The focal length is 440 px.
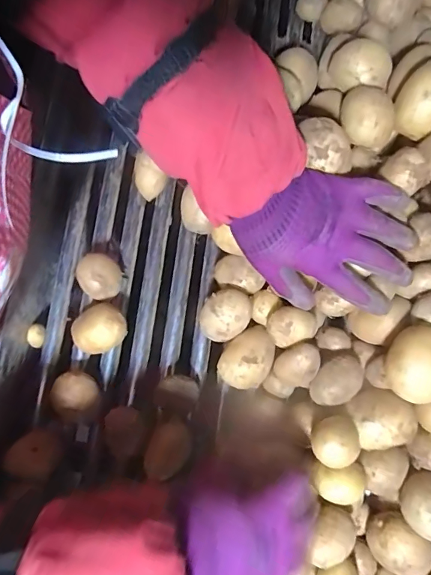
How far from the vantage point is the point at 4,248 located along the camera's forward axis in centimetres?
22.4

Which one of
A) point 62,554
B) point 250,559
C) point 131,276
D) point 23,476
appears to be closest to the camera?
point 62,554

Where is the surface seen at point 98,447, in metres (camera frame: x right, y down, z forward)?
(-0.116, 0.159, 0.439)

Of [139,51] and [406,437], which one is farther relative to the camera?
[406,437]

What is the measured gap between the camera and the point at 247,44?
32.2 centimetres

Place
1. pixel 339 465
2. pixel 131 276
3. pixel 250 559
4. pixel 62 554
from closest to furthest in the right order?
pixel 62 554 → pixel 250 559 → pixel 339 465 → pixel 131 276

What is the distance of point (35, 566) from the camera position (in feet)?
0.824

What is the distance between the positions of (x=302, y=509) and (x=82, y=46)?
1.228ft

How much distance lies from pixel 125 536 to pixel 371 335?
0.934ft

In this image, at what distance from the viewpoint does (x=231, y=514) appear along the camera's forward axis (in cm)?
30.3

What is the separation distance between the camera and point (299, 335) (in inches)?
15.93

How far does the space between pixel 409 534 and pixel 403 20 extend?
1.625 ft

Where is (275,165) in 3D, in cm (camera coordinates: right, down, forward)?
(4.5, -9.2, 33.1)

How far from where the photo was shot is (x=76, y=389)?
420 mm

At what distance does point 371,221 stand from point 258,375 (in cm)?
17.2

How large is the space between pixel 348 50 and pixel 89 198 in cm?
30.4

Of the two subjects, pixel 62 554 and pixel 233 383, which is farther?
pixel 233 383

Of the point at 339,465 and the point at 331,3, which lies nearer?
the point at 339,465

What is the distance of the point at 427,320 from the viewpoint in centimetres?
39.0

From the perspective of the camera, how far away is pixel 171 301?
1.536 ft

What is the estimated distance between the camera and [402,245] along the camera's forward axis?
0.387m

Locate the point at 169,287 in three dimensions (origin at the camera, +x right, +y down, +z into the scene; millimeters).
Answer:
(-49, 0, 476)

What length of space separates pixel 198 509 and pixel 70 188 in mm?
355
